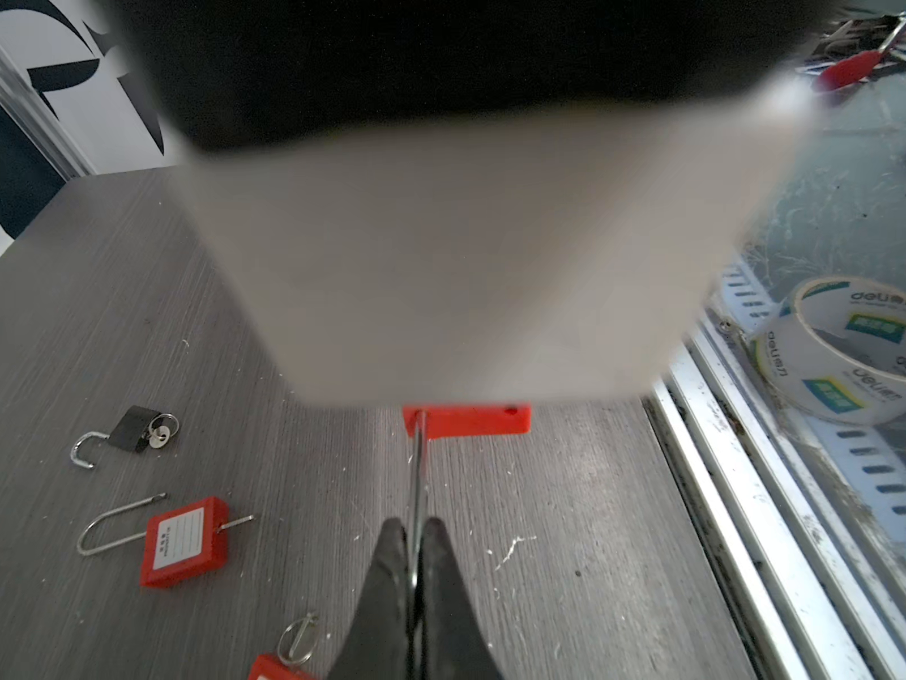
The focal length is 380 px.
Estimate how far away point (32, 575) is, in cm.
26.1
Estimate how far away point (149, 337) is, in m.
0.382
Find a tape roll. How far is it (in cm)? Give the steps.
Position in the image: (847, 364)
Edge pixels: (844, 276), (844, 422)
Size in pixels = 422 - 276 = 146 px
Real size: about 9.7 cm
Distance from the camera = focal length * real size / size in pixels = 380 * 9.7 / 146 = 25.2 cm
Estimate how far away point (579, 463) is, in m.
0.267
